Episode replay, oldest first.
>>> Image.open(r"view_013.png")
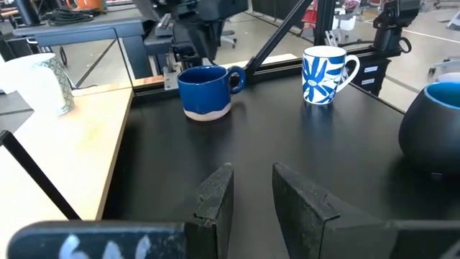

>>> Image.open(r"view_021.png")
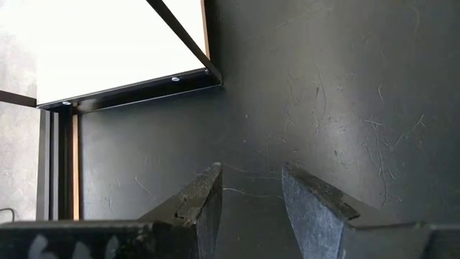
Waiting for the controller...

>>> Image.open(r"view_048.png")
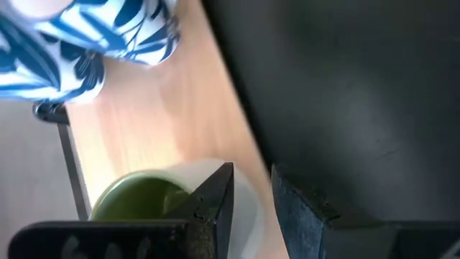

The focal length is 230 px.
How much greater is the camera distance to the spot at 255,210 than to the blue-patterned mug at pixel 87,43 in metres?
0.030
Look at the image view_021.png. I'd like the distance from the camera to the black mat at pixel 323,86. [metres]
0.224
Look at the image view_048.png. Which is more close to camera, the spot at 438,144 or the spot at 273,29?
spot at 438,144
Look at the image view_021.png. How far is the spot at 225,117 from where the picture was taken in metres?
0.243
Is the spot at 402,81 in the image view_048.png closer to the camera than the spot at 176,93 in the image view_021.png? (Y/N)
Y
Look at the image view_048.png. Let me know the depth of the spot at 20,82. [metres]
0.186
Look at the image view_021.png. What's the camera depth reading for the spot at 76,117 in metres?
0.288
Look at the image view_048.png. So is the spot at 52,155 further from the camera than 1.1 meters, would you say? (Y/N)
Y
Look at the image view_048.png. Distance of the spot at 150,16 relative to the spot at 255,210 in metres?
0.176
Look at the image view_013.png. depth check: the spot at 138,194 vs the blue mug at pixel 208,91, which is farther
blue mug at pixel 208,91
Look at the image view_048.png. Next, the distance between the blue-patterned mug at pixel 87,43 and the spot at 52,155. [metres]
1.621
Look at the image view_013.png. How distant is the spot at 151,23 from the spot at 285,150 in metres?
0.890
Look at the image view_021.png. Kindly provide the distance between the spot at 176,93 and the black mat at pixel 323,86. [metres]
0.155
